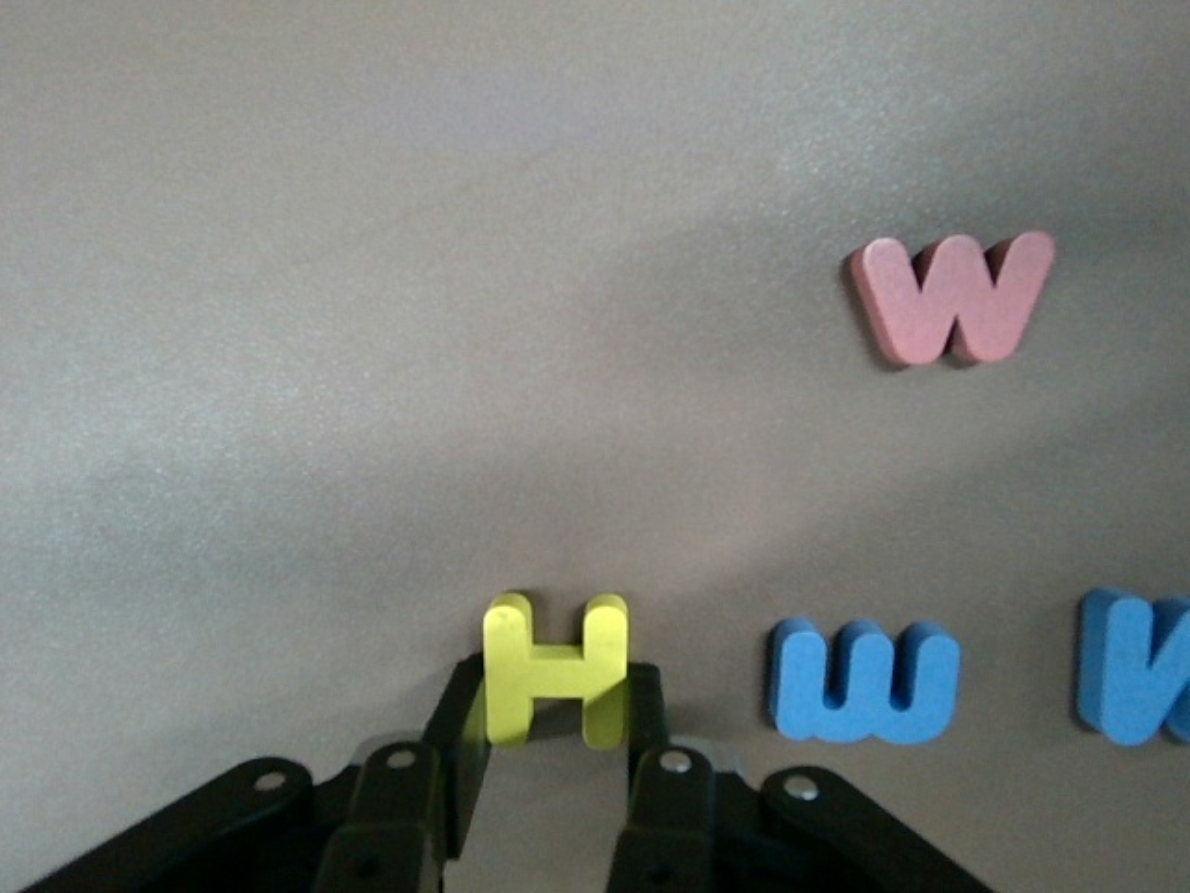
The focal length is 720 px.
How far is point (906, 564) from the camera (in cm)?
15.2
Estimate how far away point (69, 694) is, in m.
0.16
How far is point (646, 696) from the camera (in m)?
0.14
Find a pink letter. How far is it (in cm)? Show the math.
Position in the image: (969, 296)
Edge pixels: (863, 303), (1038, 294)
Span in the image = √((1038 - 863)² + (303 - 294)²) = 175 px
True span ≈ 3.3 cm
Distance from the camera = focal length · true span / span in the image = 720 · 3.3 / 175 = 13.6 cm
